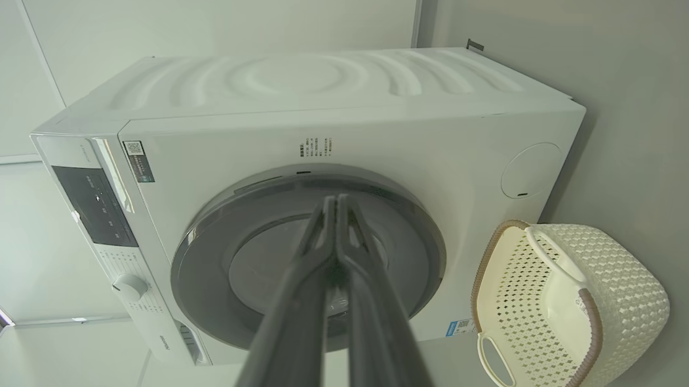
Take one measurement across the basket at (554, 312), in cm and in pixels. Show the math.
Actual span ≈ 30.4 cm
Opposite edges: (472, 307), (666, 320)
Span in pixels = √((666 - 472)² + (320 - 307)²) = 194 px
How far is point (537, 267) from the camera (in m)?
0.597
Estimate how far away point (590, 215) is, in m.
0.523
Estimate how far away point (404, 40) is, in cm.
102.7
